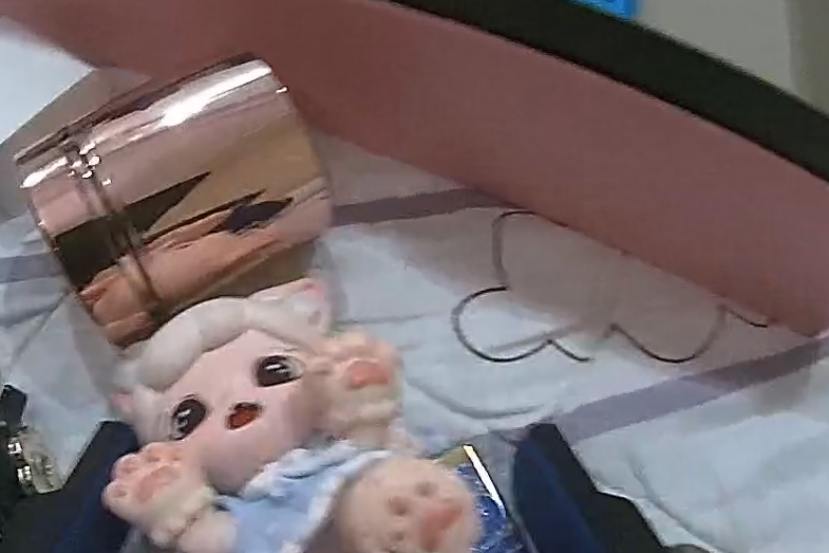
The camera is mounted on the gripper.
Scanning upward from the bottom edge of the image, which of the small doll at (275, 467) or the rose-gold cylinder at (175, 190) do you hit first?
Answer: the small doll
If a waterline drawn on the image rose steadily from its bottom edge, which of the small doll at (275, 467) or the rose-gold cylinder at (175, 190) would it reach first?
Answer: the small doll
